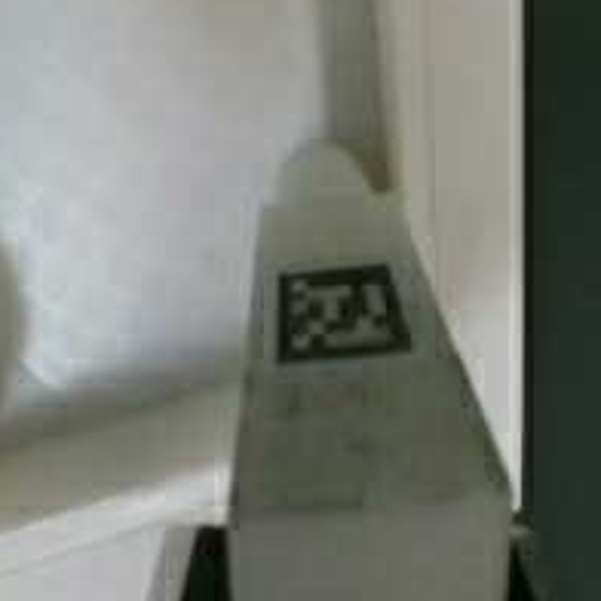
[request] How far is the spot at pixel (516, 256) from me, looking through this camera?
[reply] 4.5in.
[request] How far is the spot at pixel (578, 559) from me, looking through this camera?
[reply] 6.7in.
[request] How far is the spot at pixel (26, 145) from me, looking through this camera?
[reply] 5.2in.
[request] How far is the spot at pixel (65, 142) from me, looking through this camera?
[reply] 5.2in.
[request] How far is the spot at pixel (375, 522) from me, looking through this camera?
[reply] 2.2in.
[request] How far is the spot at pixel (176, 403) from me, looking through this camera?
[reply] 5.8in.
